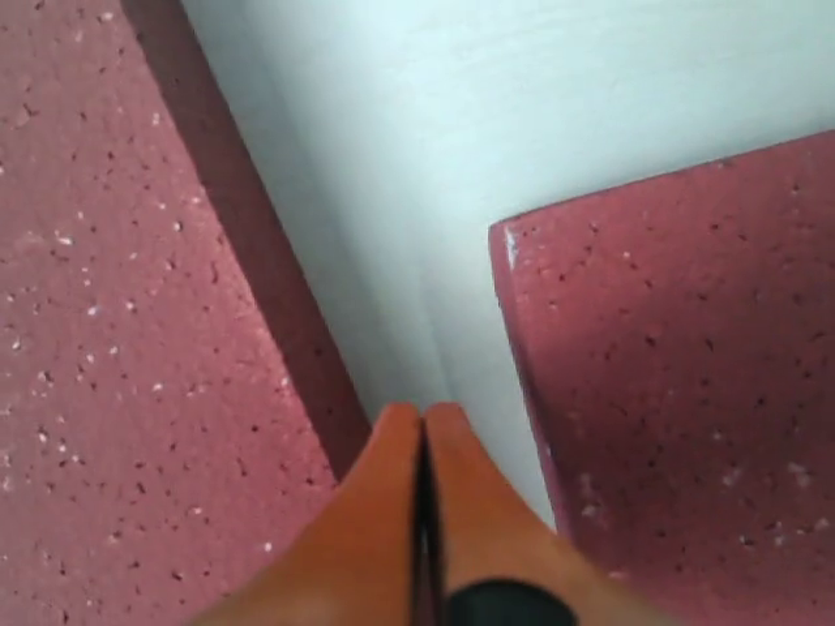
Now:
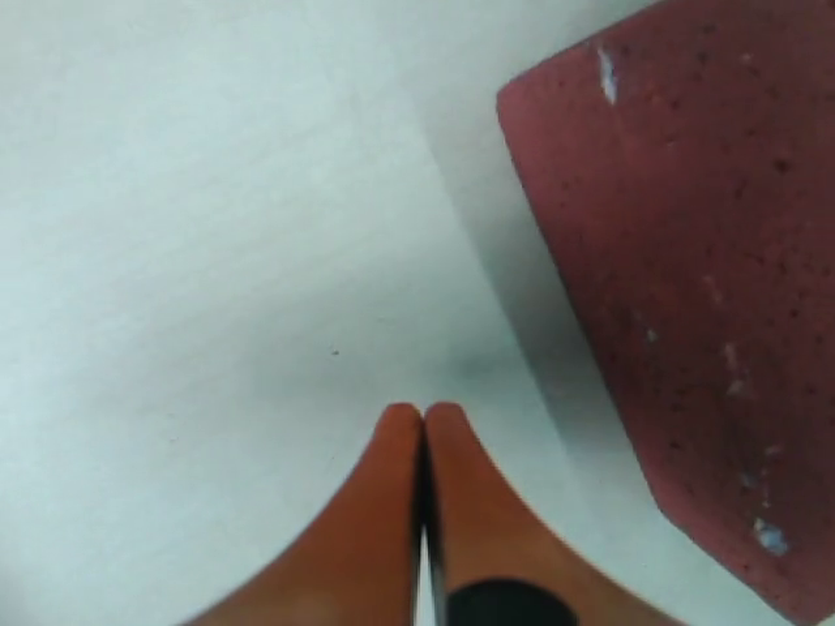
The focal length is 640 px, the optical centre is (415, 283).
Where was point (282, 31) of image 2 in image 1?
[773, 61]
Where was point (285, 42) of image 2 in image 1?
[774, 69]
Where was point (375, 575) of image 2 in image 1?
on the gripper
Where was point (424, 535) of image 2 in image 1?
on the gripper
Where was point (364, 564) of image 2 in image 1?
on the gripper
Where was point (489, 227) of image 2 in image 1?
out of view
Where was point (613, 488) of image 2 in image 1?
out of view
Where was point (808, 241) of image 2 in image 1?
out of view
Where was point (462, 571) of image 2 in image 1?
on the gripper
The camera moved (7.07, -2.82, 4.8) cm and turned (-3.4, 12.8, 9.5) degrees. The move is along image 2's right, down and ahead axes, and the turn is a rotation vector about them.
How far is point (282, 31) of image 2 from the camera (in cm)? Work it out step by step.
In image 1: (773, 61)
Lens distortion: small
Without the rotation = (773, 61) rotated by (3.4, -12.8, -9.5) degrees = (570, -3)
Parallax in x = 570 - 282 = 288 px
Pixels from centre = 570 - 415 = 155 px
Depth = (focal length * move right - pixels from centre * move ahead) / parallax = (640 * 7.07 - 155 * 4.8) / 288 = (4524.8 - 744) / 288 = 3780.8 / 288 = 13.1 cm
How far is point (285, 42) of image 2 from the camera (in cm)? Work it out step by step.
In image 1: (774, 69)
Lens distortion: small
Without the rotation = (774, 69) rotated by (3.4, -12.8, -9.5) degrees = (572, 5)
Parallax in x = 572 - 285 = 287 px
Pixels from centre = 572 - 415 = 157 px
Depth = (focal length * move right - pixels from centre * move ahead) / parallax = (640 * 7.07 - 157 * 4.8) / 287 = (4524.8 - 753.6) / 287 = 3771.2 / 287 = 13.1 cm
